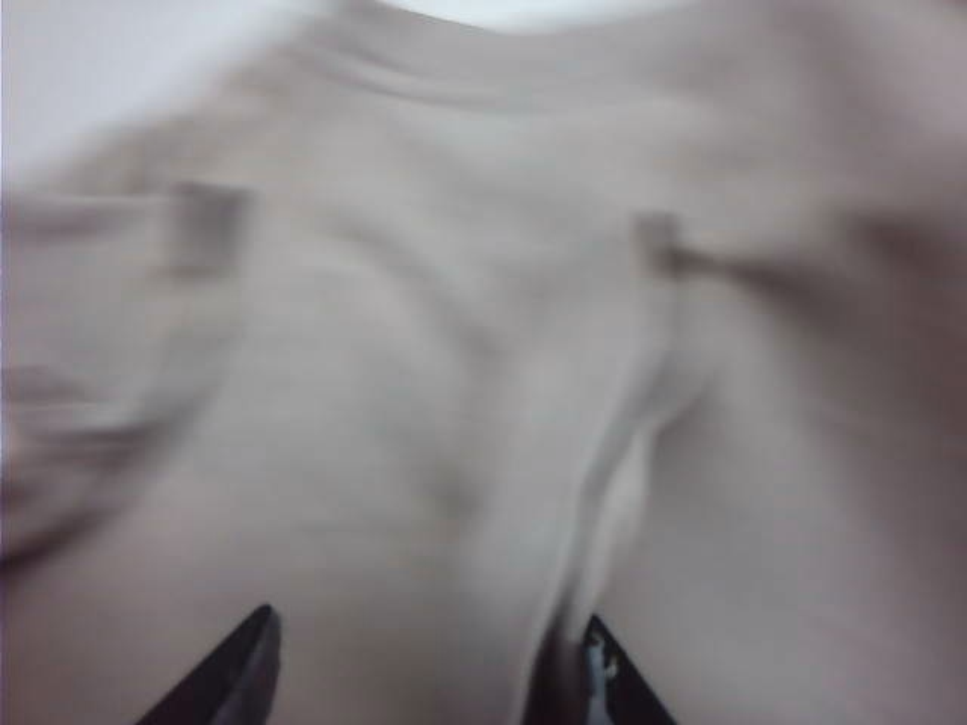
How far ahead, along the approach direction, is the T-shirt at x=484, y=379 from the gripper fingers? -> Roughly 4.2 in ahead of the tips.
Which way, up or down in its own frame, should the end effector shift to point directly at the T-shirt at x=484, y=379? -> You'd move down.
